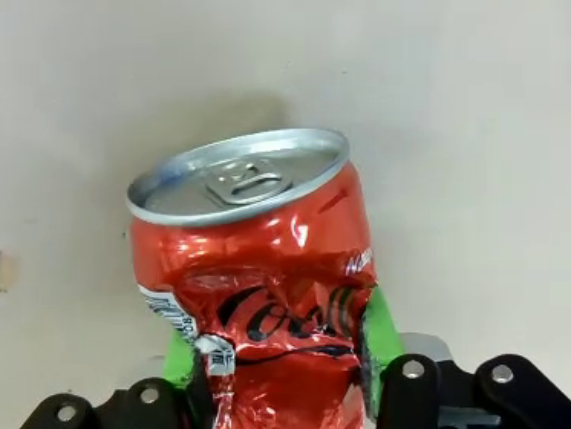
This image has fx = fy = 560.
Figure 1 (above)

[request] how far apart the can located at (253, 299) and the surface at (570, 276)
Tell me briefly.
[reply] Around 14.0 cm, point to point.
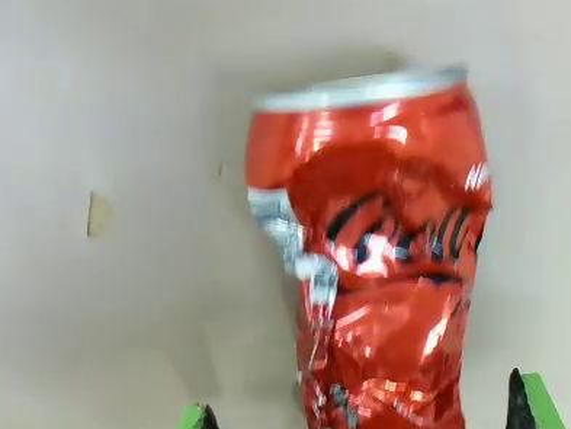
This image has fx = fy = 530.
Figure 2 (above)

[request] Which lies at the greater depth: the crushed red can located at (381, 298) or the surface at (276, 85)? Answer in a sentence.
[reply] The surface at (276, 85), it's more distant.
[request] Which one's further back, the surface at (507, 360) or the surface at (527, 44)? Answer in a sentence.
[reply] The surface at (507, 360) is further away.
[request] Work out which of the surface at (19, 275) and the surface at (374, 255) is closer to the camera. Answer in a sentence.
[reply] The surface at (374, 255) is nearer the lens.
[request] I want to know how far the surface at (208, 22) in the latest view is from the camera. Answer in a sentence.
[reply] It's 13.3 cm away.
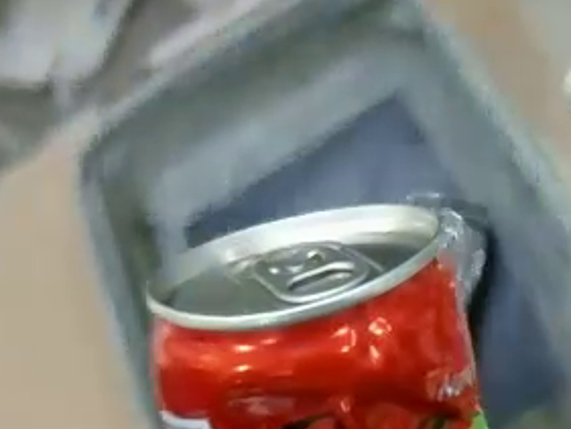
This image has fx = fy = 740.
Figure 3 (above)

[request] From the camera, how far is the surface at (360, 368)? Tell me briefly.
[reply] About 11.4 cm from the camera.
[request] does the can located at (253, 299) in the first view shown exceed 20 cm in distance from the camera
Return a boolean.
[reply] false
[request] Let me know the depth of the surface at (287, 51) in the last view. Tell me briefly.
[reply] 43.4 cm.
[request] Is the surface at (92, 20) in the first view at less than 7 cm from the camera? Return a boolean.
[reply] false
